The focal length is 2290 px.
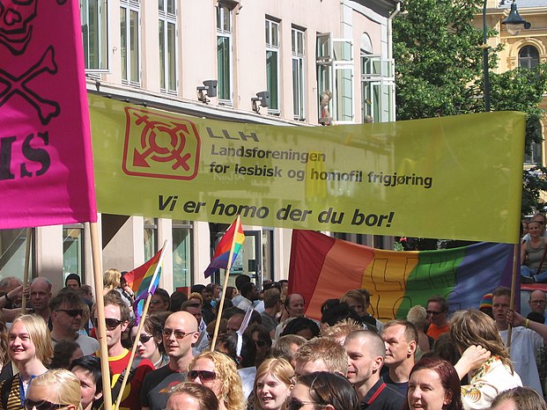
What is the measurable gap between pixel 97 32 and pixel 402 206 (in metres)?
18.2

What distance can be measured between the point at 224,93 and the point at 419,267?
2471cm

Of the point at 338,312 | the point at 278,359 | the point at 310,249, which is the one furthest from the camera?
the point at 310,249

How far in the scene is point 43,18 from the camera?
11.2 meters

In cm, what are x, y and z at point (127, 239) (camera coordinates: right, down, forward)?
(-254, 60, 3987)

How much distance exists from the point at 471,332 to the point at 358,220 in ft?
20.9

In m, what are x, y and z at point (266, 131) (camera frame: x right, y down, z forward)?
(-0.06, -0.67, 20.76)

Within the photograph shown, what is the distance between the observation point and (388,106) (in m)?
63.9

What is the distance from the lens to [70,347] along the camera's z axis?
13422mm

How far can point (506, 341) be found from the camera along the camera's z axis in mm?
16558

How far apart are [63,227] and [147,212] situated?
17560mm

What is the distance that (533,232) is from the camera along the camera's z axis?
26.8 m

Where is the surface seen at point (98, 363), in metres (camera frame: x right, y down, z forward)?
(-0.96, 0.87, 12.55)

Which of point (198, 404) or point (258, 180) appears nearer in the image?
point (198, 404)

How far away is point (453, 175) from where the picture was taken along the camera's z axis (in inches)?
743

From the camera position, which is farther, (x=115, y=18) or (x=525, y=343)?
(x=115, y=18)

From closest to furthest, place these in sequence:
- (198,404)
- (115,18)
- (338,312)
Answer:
1. (198,404)
2. (338,312)
3. (115,18)

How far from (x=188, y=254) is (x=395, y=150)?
81.6 feet

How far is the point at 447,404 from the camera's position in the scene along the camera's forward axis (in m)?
10.5

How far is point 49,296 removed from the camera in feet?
63.4

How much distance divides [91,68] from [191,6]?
7482 mm

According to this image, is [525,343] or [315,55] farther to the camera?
[315,55]

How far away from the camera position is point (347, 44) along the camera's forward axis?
184ft
